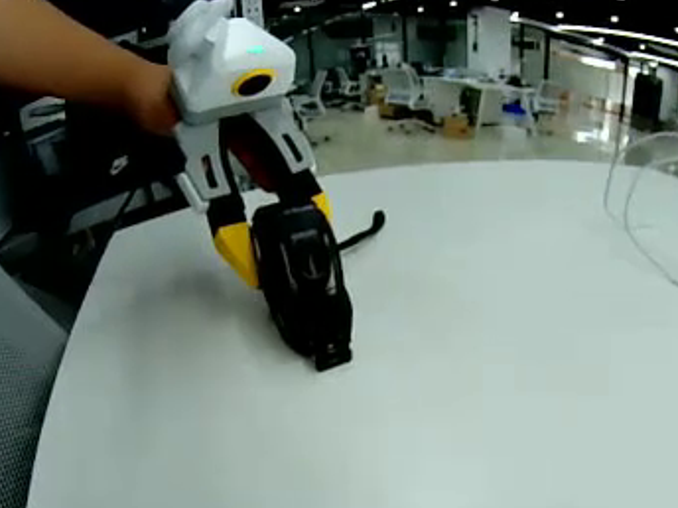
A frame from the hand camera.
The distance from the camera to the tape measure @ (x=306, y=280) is 24.5 cm.
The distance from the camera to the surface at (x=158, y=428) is 21.2 cm.
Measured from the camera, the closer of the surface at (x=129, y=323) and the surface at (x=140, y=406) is the surface at (x=140, y=406).
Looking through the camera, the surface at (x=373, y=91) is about 494.6 cm away.
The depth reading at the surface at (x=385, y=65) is 520.7 cm.
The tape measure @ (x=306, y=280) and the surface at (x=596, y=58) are 607.4 cm apart.
